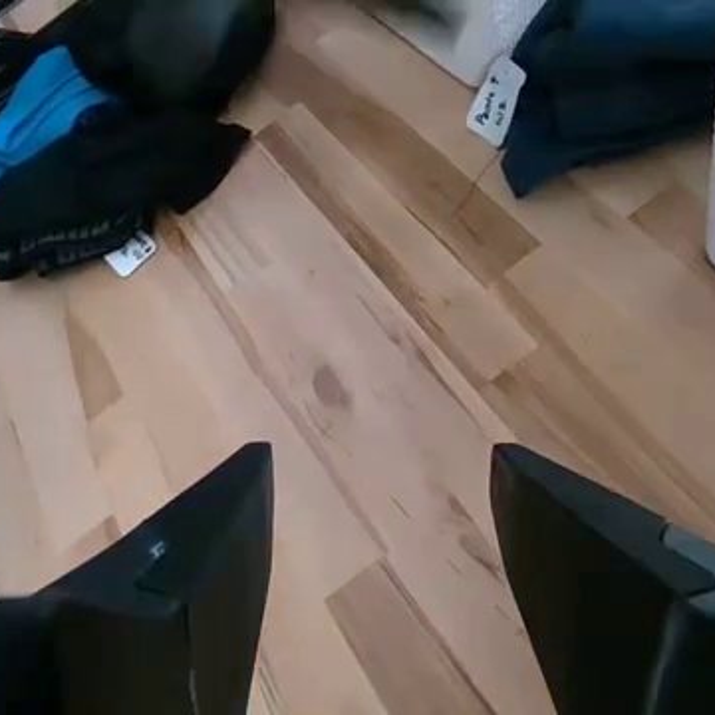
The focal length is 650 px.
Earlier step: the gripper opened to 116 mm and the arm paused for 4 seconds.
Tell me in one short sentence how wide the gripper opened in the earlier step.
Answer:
The gripper opened to 116 mm.
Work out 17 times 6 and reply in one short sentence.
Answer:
17 times 6 is 102.
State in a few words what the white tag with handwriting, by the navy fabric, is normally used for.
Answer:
labelling an item
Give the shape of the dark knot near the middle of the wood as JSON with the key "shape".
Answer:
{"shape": "oval"}
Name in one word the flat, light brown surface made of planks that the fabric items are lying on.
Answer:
Floor
Give the lateral move that would center the gripper on the white tag seen at (130, 253). (in millimetres)
Answer:
left: 168 mm
